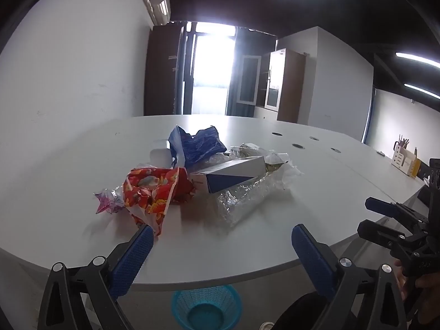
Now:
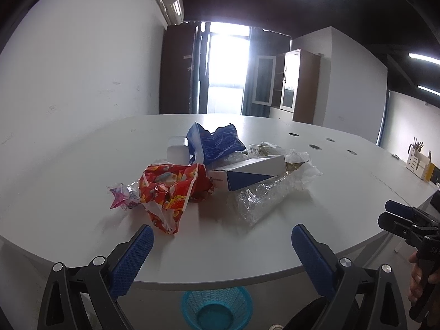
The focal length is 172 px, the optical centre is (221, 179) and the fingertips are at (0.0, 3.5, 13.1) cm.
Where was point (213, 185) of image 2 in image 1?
[194, 188]
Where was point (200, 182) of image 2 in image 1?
[181, 185]
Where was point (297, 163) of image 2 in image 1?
[276, 164]
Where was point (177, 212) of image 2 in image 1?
[160, 216]
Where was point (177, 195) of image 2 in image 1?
[158, 199]
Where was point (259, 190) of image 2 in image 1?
[239, 192]
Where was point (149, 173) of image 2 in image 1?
[132, 177]
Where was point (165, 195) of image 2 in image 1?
[147, 199]
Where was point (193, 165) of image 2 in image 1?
[174, 169]
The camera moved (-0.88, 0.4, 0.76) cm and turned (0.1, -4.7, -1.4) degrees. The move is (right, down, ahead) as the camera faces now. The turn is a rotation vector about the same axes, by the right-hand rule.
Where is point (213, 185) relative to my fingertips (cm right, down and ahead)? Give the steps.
In image 1: (194, 188)
Lens distortion: small
With the camera's turn undone = (194, 188) rotated by (-0.1, 4.7, 1.4) degrees = (208, 188)
Parallax in x = 208 - 213 = -5 px, too small to triangulate
Depth by eye ≈ 29.3 cm
Right of the camera = (x - centre x) * depth / focal length = (213 - 221) * 29.3 / 172 = -1.4 cm
Down from the camera = (y - centre y) * depth / focal length = (185 - 179) * 29.3 / 172 = 1.0 cm
From the fingertips = (right, down, depth) - fingertips = (-1.4, 1.0, 29.3) - (0.0, 3.5, 13.1) = (-1.4, -2.5, 16.2) cm
Between the fingers? no
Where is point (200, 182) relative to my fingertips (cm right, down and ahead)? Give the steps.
In image 1: (181, 185)
Lens distortion: small
With the camera's turn undone = (181, 185) rotated by (-0.1, 4.7, 1.4) degrees = (195, 184)
Parallax in x = 195 - 200 = -5 px, too small to triangulate
Depth by eye ≈ 27.7 cm
Right of the camera = (x - centre x) * depth / focal length = (200 - 221) * 27.7 / 172 = -3.4 cm
Down from the camera = (y - centre y) * depth / focal length = (182 - 179) * 27.7 / 172 = 0.5 cm
From the fingertips = (right, down, depth) - fingertips = (-3.4, 0.5, 27.7) - (0.0, 3.5, 13.1) = (-3.4, -3.0, 14.6) cm
Between the fingers? no
